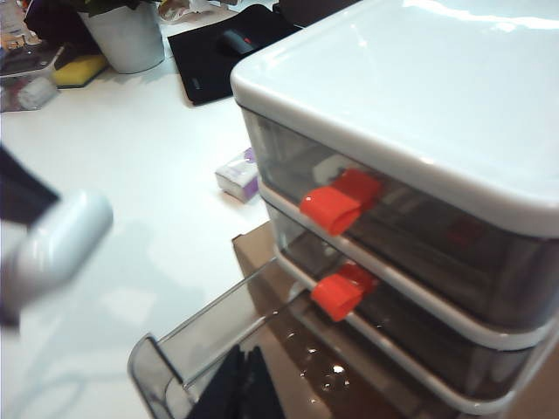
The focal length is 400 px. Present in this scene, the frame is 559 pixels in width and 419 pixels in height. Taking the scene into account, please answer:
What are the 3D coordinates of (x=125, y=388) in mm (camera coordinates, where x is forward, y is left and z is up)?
(335, 133, -151)

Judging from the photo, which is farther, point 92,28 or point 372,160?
point 92,28

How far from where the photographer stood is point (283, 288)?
27.0cm

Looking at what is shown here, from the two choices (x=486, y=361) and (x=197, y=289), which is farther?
(x=197, y=289)

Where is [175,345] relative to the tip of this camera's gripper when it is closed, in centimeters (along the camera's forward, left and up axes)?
(13.9, 5.5, -4.4)

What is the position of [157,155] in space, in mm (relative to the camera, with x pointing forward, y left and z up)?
(604, 192, 80)

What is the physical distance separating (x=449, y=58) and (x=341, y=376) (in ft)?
0.581

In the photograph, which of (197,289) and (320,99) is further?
(197,289)

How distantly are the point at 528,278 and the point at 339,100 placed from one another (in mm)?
74

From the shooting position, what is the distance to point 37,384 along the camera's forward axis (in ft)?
1.143

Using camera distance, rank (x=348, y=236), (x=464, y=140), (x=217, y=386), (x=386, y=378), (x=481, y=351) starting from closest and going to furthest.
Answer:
1. (x=217, y=386)
2. (x=464, y=140)
3. (x=481, y=351)
4. (x=348, y=236)
5. (x=386, y=378)

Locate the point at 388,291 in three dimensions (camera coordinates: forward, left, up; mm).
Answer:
(155, -40, -32)

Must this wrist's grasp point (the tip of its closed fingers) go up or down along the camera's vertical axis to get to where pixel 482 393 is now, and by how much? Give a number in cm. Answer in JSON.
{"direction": "down", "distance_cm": 3.0}

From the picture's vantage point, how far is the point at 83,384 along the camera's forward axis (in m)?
0.342

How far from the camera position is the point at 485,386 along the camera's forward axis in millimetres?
142

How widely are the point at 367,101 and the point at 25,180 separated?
0.485 feet

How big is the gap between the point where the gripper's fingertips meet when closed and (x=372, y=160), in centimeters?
6.4

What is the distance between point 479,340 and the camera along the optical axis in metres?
0.122

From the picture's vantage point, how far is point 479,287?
0.113m

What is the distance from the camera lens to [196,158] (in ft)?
1.910

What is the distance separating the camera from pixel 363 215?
0.138m

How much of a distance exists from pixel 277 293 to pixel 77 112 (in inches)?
26.86

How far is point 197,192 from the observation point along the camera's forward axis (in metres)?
0.520

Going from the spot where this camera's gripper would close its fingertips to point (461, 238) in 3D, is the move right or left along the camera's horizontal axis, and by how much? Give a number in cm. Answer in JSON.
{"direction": "right", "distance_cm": 5.7}

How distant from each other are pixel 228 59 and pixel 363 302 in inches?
27.85

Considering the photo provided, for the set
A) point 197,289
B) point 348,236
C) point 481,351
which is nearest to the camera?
point 481,351

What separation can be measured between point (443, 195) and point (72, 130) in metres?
0.757
